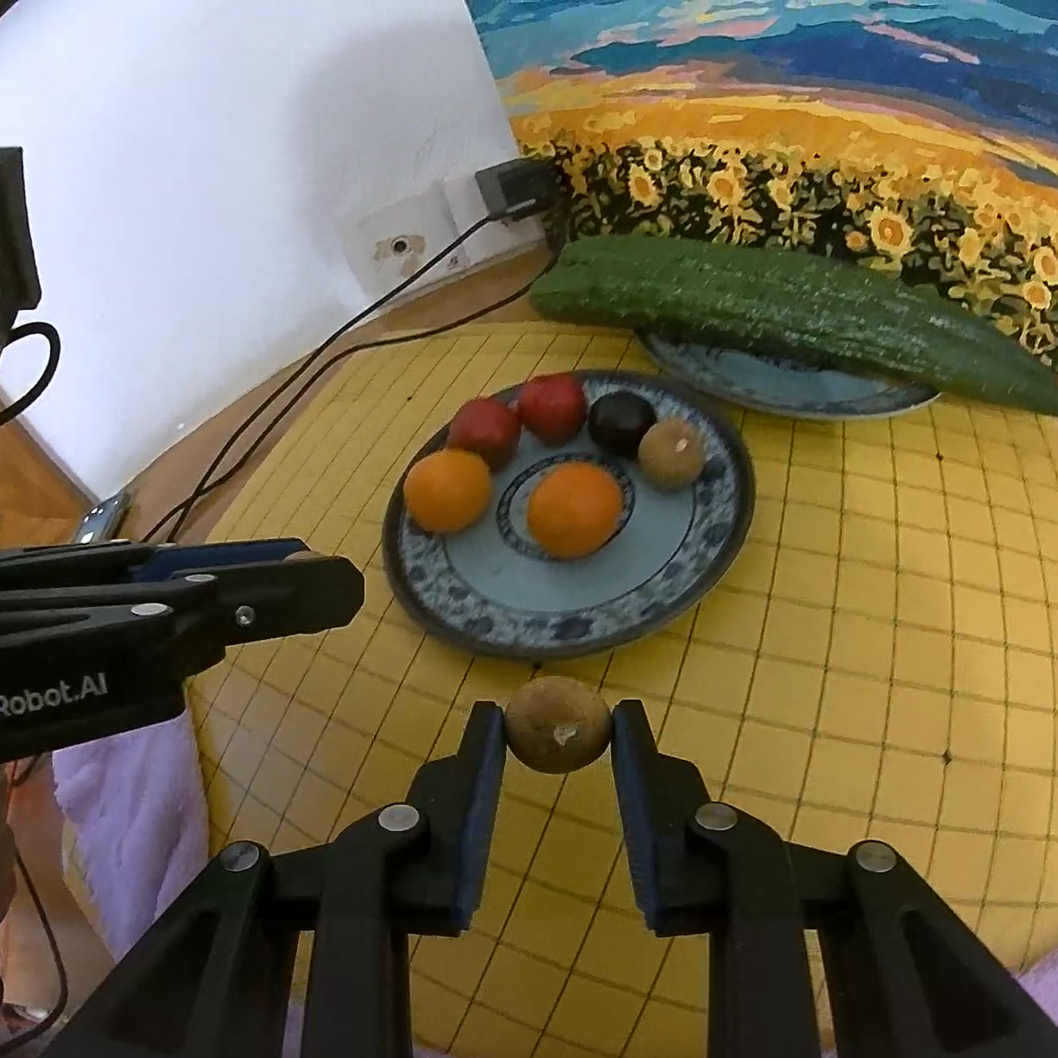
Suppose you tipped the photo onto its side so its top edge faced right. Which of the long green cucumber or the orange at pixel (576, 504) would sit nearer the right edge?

the long green cucumber

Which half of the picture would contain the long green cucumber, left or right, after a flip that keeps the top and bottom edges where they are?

left

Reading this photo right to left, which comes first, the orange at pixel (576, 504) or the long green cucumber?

the long green cucumber

